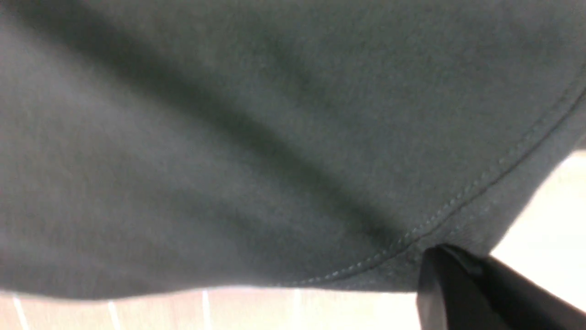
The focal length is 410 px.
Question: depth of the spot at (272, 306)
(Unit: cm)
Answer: about 21.2 centimetres

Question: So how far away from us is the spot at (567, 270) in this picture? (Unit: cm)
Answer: about 20.8 centimetres

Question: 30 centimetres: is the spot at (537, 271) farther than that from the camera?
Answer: nope

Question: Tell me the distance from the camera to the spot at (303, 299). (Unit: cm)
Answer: about 21.0 centimetres

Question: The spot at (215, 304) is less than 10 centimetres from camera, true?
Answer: nope

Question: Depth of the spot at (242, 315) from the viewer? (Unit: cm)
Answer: about 21.4 centimetres

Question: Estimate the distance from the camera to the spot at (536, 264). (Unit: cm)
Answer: about 20.6 centimetres

